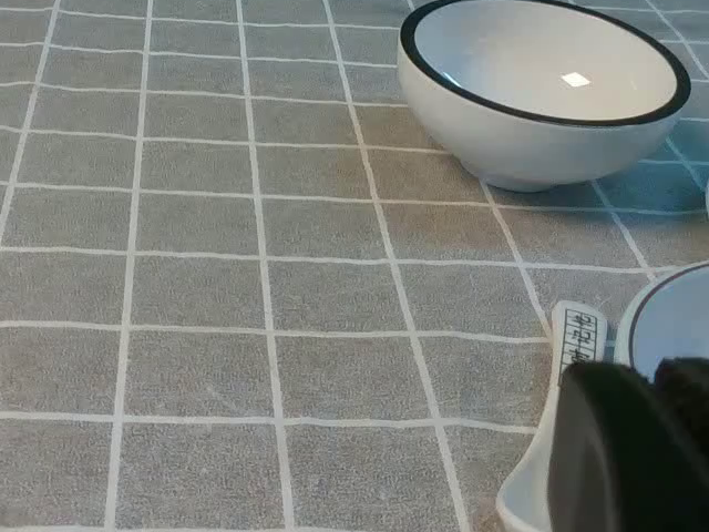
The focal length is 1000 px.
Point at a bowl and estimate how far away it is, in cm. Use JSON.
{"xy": [545, 90], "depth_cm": 42.7}
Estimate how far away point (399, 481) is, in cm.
28.3
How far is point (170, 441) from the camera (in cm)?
28.7
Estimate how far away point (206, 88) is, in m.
0.46
